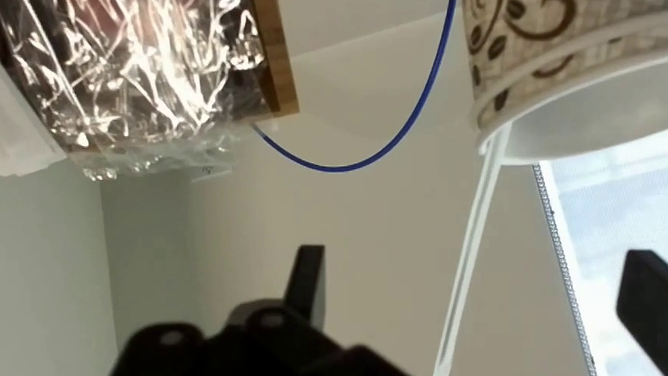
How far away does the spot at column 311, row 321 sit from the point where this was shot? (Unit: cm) The depth is 12.4 cm.
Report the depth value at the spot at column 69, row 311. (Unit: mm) It's roughly 779 mm from the lens.
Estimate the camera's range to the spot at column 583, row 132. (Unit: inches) I'd estimate 8.4 in.
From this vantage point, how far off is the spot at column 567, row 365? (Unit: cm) Looks like 68.8 cm.
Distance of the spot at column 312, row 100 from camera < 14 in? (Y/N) N.
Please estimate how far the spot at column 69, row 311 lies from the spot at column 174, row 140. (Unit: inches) About 25.9 in apart.
